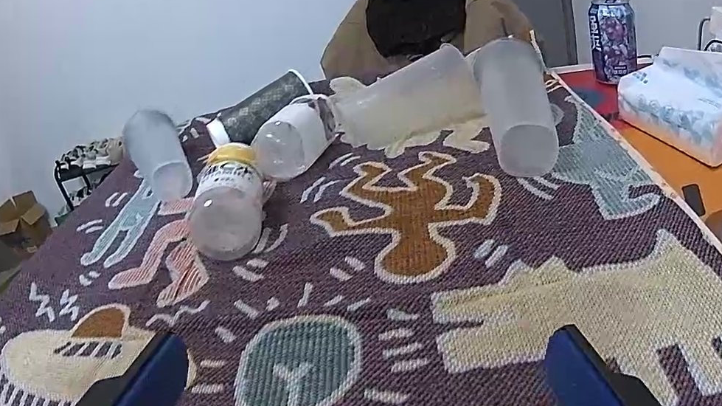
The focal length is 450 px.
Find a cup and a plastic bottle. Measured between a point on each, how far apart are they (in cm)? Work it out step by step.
Cup: at (509, 71), depth ≈ 43.7 cm
Plastic bottle: at (226, 208), depth ≈ 36.2 cm
Offset across the image ≈ 29.7 cm
Depth offset = 43.7 - 36.2 = 7.5 cm
Distance = sqrt(offset across the image^2 + depth offset^2) = sqrt(29.7^2 + 7.5^2) = 30.6 cm
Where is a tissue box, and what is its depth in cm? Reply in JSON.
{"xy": [686, 101], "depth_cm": 33.7}
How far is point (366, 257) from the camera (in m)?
0.341
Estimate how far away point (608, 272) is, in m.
0.256
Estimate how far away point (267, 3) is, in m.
1.758
